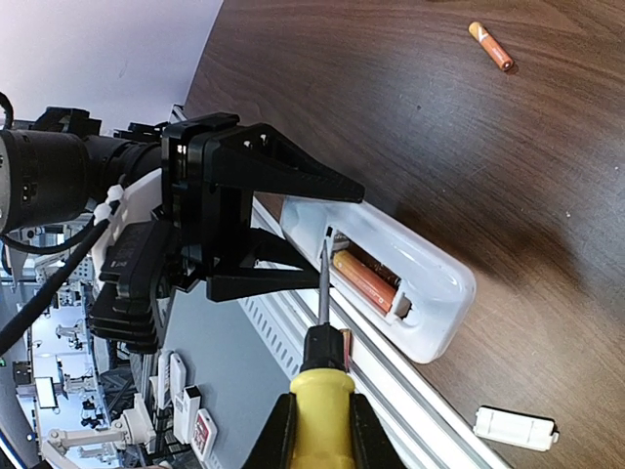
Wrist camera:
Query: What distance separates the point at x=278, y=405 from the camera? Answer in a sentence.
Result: That's 78mm.
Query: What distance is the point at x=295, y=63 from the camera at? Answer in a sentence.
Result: It's roughly 347mm from the lens.
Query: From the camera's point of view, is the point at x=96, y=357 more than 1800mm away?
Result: yes
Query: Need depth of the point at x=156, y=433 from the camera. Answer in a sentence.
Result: It's roughly 726mm from the lens.
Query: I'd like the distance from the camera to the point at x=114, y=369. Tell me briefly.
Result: 2468mm.
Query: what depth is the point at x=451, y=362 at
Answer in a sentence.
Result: It's roughly 211mm from the lens.
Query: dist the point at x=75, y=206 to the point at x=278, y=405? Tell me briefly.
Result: ~166mm
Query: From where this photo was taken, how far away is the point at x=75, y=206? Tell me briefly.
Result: Estimated at 159mm.
